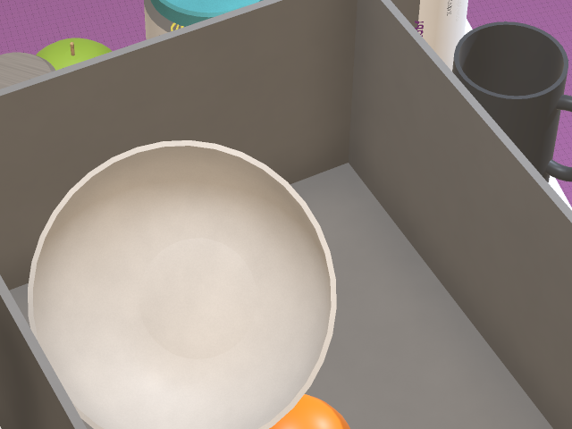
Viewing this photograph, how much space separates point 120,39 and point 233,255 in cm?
147.9

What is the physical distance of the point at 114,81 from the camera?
110.6 centimetres

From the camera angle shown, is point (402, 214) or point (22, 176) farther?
point (402, 214)

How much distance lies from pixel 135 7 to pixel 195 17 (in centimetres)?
136.6

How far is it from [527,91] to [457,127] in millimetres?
169

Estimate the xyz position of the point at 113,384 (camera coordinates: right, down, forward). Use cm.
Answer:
(-9.6, 9.5, 103.3)

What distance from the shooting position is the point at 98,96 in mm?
1108

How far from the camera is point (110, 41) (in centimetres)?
248.1

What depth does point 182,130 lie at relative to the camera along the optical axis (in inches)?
45.87

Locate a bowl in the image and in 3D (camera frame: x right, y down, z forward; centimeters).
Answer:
(182, 291), at (-5.8, 4.4, 104.4)

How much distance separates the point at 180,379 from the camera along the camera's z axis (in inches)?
40.94

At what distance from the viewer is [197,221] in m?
1.044

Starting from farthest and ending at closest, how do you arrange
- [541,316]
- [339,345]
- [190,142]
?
[339,345]
[541,316]
[190,142]

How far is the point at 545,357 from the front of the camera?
109.5 cm

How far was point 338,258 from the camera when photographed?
1.210 meters

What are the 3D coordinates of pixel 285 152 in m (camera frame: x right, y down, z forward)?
(0.000, -0.041, 1.229)

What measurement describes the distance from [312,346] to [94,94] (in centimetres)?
21.6

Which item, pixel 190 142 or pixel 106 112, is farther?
pixel 106 112
